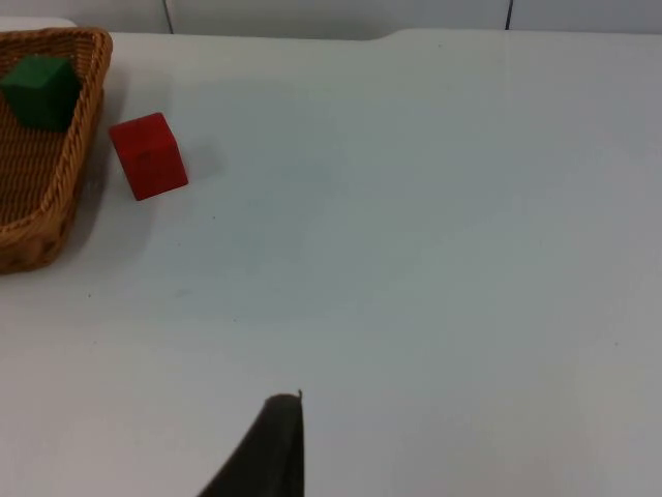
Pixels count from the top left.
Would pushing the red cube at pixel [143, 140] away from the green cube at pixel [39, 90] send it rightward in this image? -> yes
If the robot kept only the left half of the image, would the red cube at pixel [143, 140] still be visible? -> yes
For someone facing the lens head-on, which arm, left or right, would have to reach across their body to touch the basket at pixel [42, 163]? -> left
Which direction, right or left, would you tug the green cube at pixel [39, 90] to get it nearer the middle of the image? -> right
